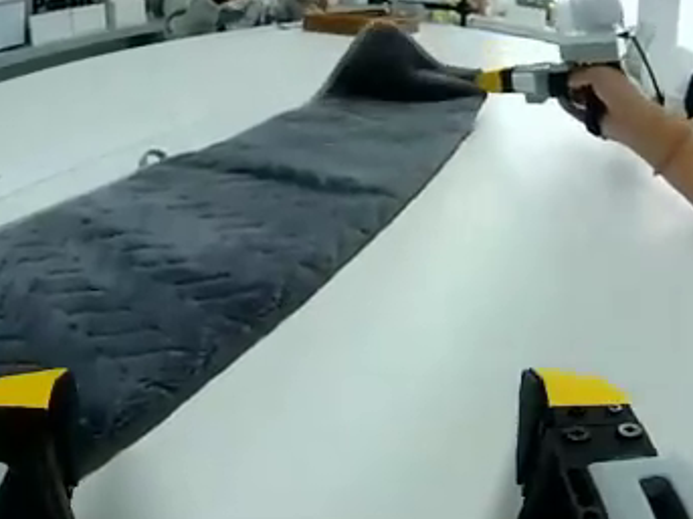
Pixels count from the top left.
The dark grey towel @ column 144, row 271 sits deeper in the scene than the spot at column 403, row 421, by 40 millimetres.
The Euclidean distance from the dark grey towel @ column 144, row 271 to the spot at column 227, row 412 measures 88 millimetres.
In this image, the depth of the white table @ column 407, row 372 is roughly 176 millimetres.
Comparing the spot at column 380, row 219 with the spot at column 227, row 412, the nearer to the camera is the spot at column 227, row 412.
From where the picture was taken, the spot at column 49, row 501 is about 61 millimetres away.
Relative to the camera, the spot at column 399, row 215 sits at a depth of 282 millimetres.
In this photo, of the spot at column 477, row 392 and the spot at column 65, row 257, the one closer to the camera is the spot at column 477, row 392.
